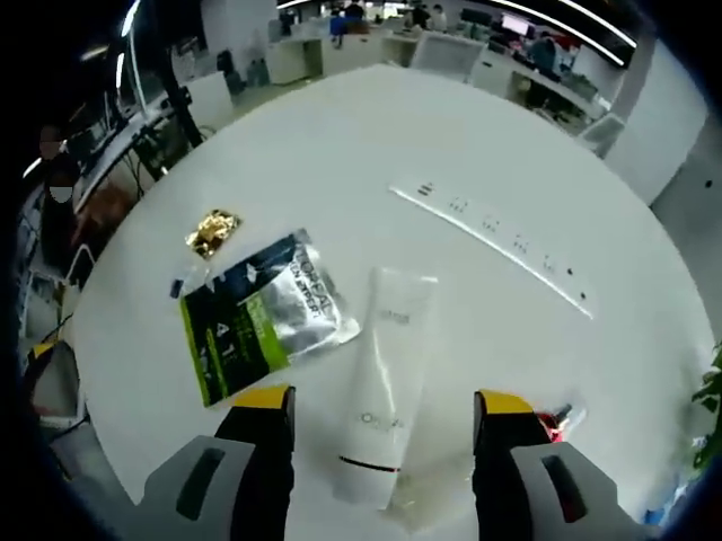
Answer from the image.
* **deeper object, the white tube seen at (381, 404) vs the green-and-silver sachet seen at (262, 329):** the green-and-silver sachet
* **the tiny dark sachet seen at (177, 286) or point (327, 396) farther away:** the tiny dark sachet seen at (177, 286)
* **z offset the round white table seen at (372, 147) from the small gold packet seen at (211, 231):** 6.8 centimetres
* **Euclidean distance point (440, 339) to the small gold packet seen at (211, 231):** 27.7 centimetres
